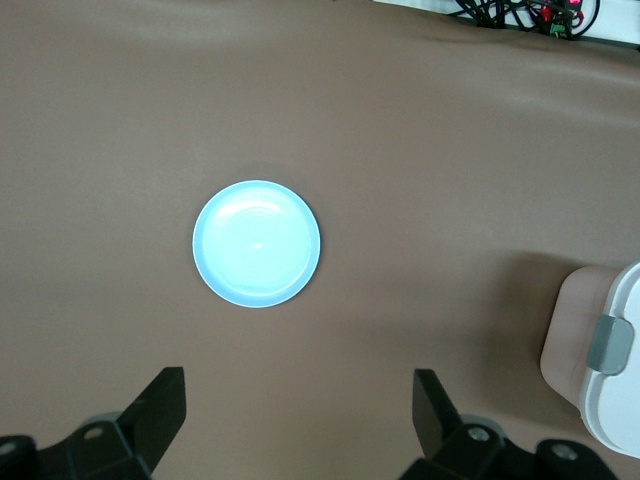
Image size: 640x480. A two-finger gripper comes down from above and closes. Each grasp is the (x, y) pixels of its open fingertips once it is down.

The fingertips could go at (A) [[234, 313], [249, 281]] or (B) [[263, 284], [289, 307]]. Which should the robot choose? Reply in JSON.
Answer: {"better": "A", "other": "off_balance"}

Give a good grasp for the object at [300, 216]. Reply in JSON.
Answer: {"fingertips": [[299, 252], [322, 254]]}

